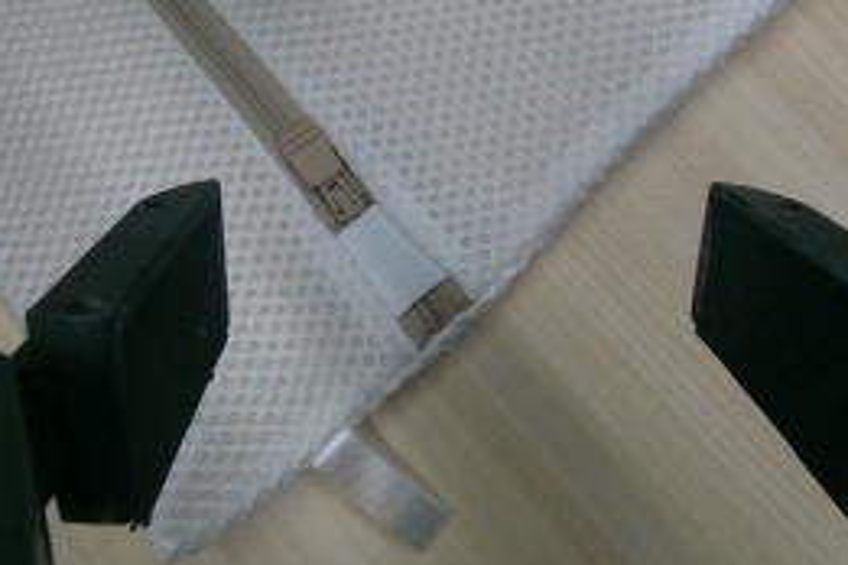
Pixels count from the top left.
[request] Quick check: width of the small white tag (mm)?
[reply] Something like 11 mm.
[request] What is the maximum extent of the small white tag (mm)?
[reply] Best guess, 30 mm.
